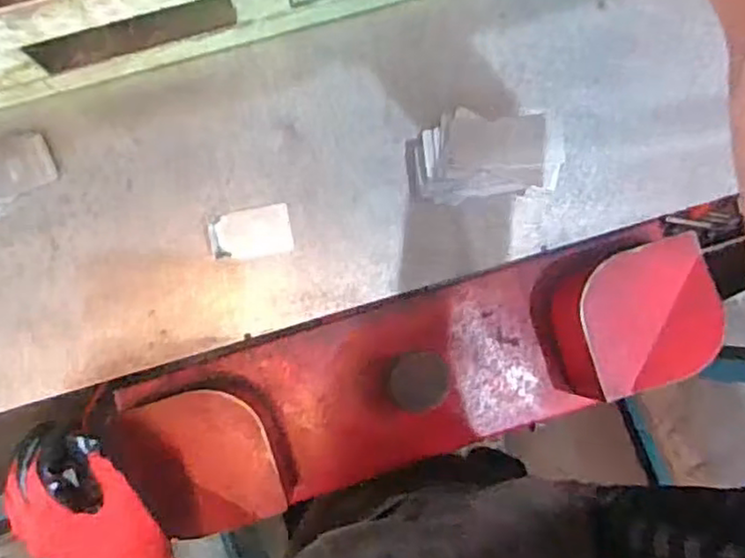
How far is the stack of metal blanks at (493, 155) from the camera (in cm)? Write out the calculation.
Opposite edges: (405, 161), (561, 138)
Real size ≈ 12.3 cm
Size in pixels = √((561 - 405)² + (161 - 138)²) = 158 px
Focal length ≈ 680 px
Depth = focal length · real size / size in pixels = 680 · 12.3 / 158 = 52.9 cm
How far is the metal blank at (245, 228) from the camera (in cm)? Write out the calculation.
Opposite edges: (209, 241), (291, 227)
Real size ≈ 6.6 cm
Size in pixels = √((291 - 209)² + (241 - 227)²) = 83 px
Depth = focal length · real size / size in pixels = 680 · 6.6 / 83 = 54.1 cm
